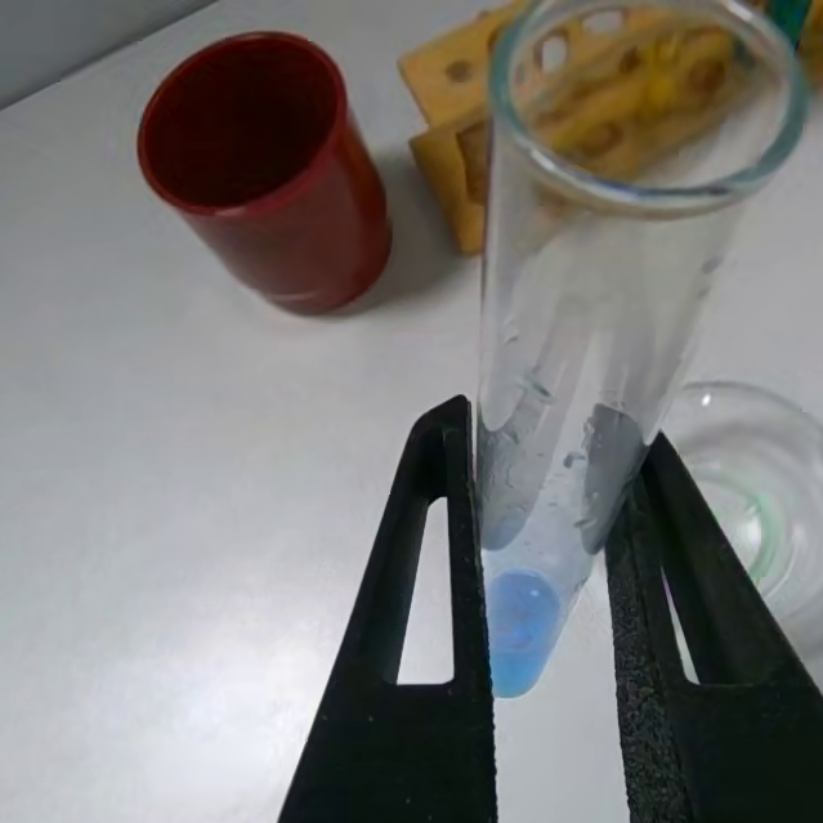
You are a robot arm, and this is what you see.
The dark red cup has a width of 72 mm.
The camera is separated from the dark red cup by 366 mm.
